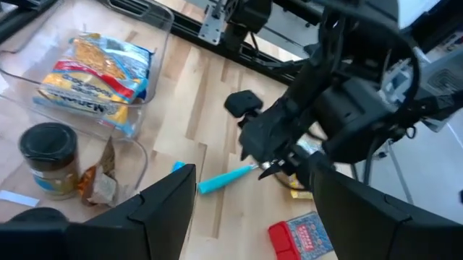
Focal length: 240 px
Q: Nudging the spice jar sideways with fingers on its left side in the camera's view: toward the gripper or away from the gripper?
A: toward the gripper
Q: Trimming the picture strip by strip from its top, does the spice jar survive longer than the snack packet at pixel column 100, row 71?
A: yes
Q: Moving the spice jar which way, left or right, would make it less off-centre in the picture?
A: right
Q: If depth is the z coordinate along the optical axis, pointing away from the lens, is the depth of the spice jar lower than that of the snack packet at pixel column 100, row 71?
A: yes
Q: Using a depth slice that isolates whichever of the spice jar and the snack packet at pixel column 100, row 71 is nearer, would the slice exclude the snack packet at pixel column 100, row 71?
A: yes
Q: After exchanging the two side halves of this picture, would the left half contain the snack packet at pixel column 100, row 71?
A: no
